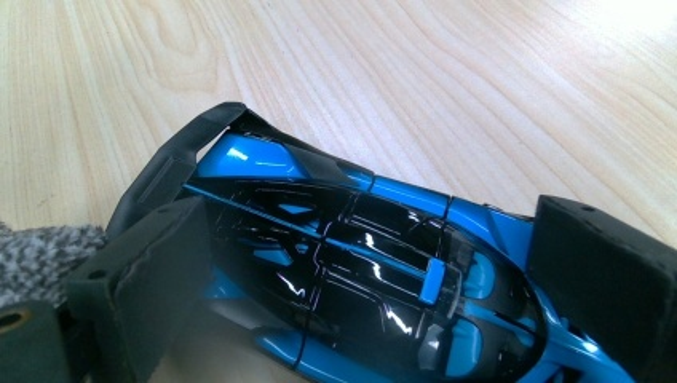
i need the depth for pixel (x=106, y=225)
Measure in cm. Approx. 13 cm
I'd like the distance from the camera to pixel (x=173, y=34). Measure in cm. Approx. 19 cm
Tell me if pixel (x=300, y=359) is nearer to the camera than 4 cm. Nope
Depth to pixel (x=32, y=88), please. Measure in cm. Approx. 17 cm
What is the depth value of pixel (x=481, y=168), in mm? Approx. 138 mm
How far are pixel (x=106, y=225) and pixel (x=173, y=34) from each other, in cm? Approx. 11 cm
